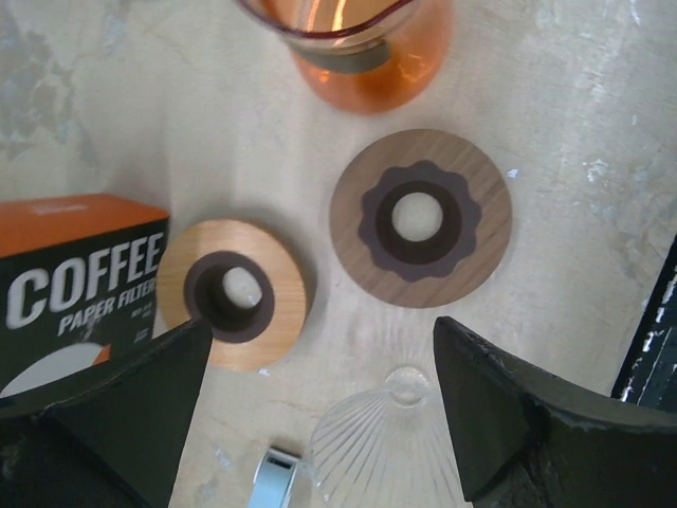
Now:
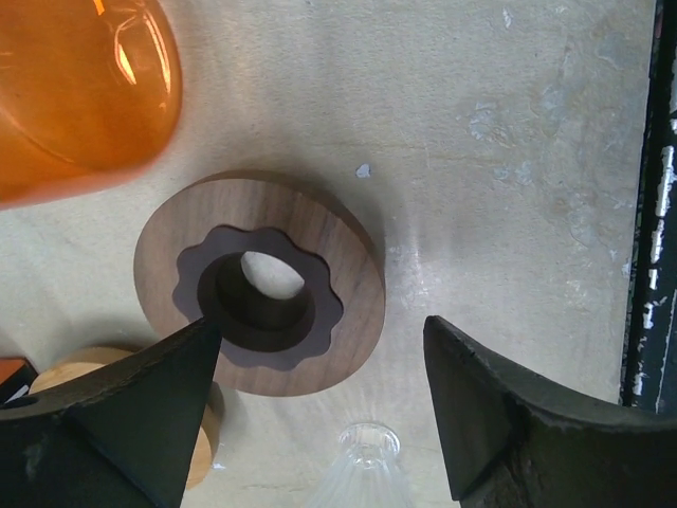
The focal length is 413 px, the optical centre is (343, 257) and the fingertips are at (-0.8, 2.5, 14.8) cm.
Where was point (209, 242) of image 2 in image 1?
[410, 169]
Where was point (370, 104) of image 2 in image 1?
[537, 134]
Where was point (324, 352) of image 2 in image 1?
[444, 277]
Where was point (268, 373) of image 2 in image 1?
[393, 279]
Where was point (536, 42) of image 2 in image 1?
[644, 140]
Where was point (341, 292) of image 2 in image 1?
[480, 235]
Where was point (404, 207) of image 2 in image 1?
[526, 206]
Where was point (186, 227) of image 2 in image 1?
[404, 153]
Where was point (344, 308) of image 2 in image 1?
[475, 248]
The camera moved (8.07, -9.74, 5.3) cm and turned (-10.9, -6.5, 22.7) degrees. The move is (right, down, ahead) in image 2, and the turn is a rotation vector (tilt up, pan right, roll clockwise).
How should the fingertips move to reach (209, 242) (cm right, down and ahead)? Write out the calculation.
In image 1: (410, 169)
Lens distortion: small
Corrected for the turn = (410, 169) rotated by (10.9, 6.5, -22.7) degrees = (405, 50)
Shift in x = 405 - 209 = 196 px
Pixels from centre = 405 - 343 = 62 px
Depth = (focal length * move right - pixels from centre * move ahead) / shift = (413 * 8.07 - 62 * 5.3) / 196 = (3332.91 - 328.6) / 196 = 3004.31 / 196 = 15.3 cm
Right of the camera = (x - centre x) * depth / focal length = (209 - 343) * 15.3 / 413 = -5.0 cm
Down from the camera = (y - centre y) * depth / focal length = (242 - 257) * 15.3 / 413 = -0.6 cm
Offset = (right, down, depth) - fingertips = (-5.0, -0.6, 15.3) - (-0.8, 2.5, 14.8) = (-4.2, -3.1, 0.5) cm
Between the fingers? no
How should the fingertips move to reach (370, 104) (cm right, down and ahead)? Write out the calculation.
In image 1: (537, 134)
Lens distortion: small
Corrected for the turn = (537, 134) rotated by (10.9, 6.5, -22.7) degrees = (529, -56)
Shift in y = -56 - 104 = -160 px
Pixels from centre = -56 - 257 = -313 px
Depth = (focal length * move down - pixels from centre * move ahead) / shift = (413 * (-9.74) - (-313) * 5.3) / (-160) = (-4022.62 - (-1658.9)) / (-160) = -2363.72 / (-160) = 14.8 cm
Right of the camera = (x - centre x) * depth / focal length = (370 - 343) * 14.8 / 413 = 1.0 cm
Down from the camera = (y - centre y) * depth / focal length = (104 - 257) * 14.8 / 413 = -5.5 cm
Offset = (right, down, depth) - fingertips = (1.0, -5.5, 14.8) - (-0.8, 2.5, 14.8) = (1.8, -8.0, 0.0) cm
Between the fingers? no
